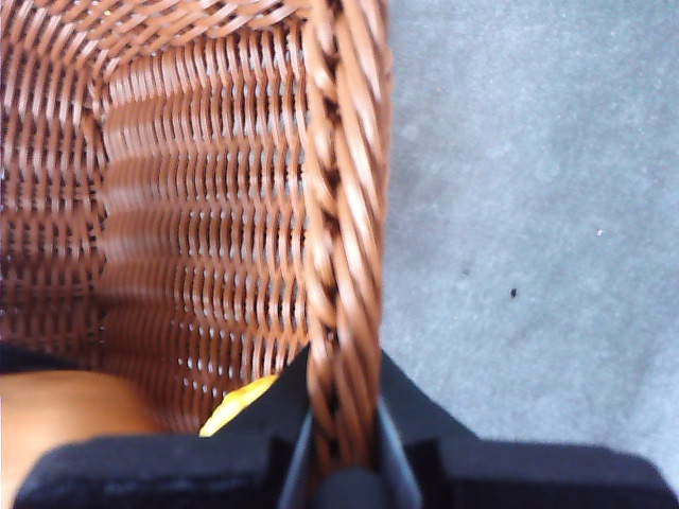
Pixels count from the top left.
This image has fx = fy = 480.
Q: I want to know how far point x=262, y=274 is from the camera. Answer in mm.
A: 183mm
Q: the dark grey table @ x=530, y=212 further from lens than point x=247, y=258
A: Yes
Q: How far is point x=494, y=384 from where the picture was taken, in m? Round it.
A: 0.22m
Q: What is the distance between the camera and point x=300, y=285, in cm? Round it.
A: 17cm
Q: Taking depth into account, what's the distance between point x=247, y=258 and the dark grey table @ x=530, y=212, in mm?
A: 132mm
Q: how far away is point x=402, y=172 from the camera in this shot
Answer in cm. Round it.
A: 26cm
